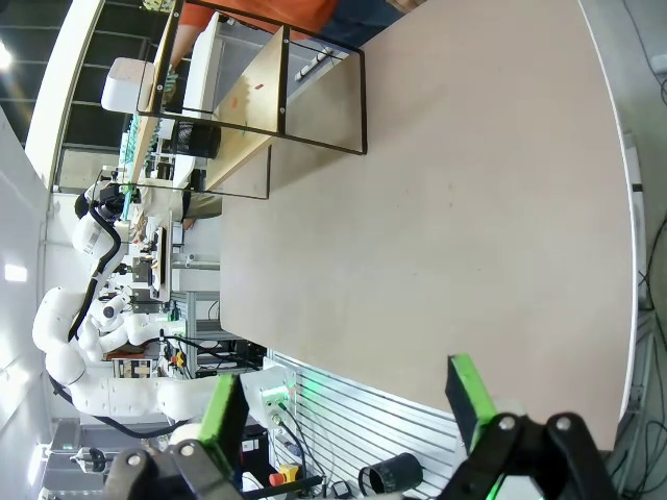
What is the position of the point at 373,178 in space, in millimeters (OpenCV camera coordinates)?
(63, -124, 585)

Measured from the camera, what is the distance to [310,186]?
2.484ft

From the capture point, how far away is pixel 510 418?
104mm

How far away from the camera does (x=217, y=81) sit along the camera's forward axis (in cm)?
207.9

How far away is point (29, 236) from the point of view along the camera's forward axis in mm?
4018

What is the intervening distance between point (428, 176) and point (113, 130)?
622.7cm

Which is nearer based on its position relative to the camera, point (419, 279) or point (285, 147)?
point (419, 279)

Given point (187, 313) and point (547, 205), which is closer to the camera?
point (547, 205)

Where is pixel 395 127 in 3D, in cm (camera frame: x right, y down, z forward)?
(9.4, -19.7, 54.4)

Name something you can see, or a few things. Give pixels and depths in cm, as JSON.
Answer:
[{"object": "shelf", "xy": [261, 94], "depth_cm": 56.7}]

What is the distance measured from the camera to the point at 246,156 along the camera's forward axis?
24.12 inches

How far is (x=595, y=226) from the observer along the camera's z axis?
296 mm

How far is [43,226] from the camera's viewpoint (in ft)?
15.308

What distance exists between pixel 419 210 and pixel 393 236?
6.2 cm

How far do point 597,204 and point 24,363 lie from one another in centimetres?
563.2

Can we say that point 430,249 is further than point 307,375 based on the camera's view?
No

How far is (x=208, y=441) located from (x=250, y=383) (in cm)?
101.8

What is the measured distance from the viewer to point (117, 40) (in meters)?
4.722
